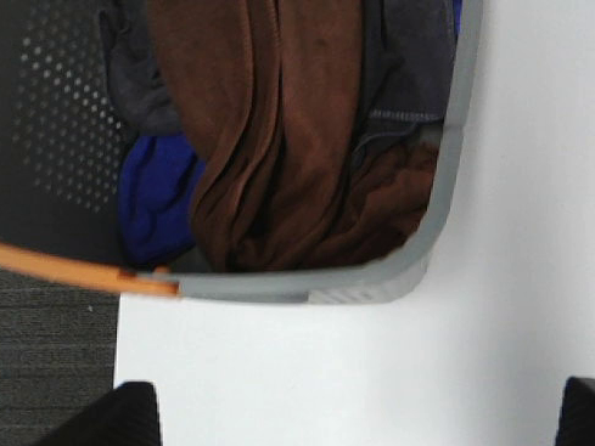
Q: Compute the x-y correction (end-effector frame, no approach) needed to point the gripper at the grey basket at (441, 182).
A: Right: 1.6 inches, up: 0.3 inches.
